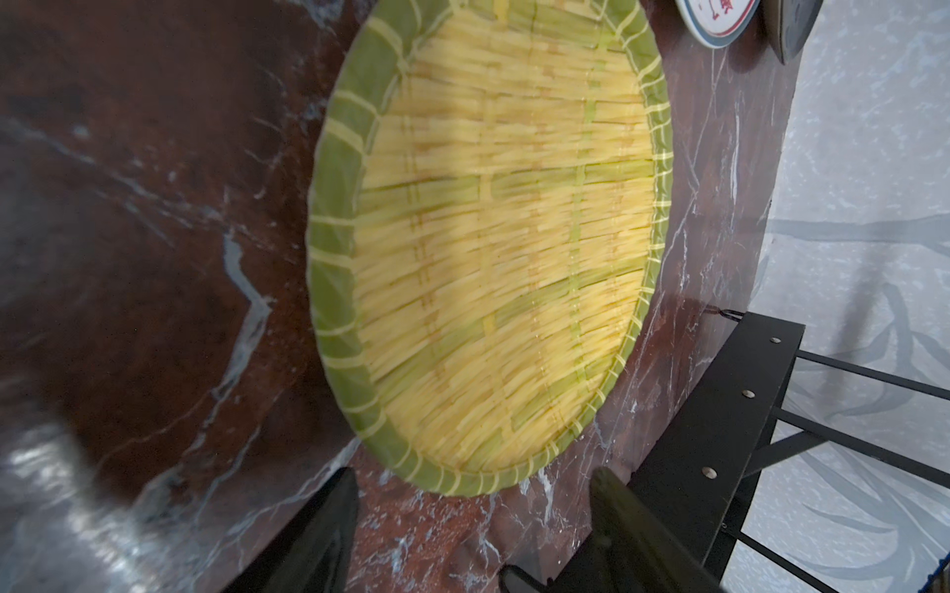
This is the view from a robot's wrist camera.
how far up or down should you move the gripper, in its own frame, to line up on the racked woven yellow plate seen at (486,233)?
The up/down offset of the racked woven yellow plate seen at (486,233) from the tool axis, in the end effector's frame, is 54 mm up.
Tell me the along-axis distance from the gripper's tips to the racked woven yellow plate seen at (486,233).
The racked woven yellow plate seen at (486,233) lies ahead of the gripper tips, along the gripper axis, by 48 mm.
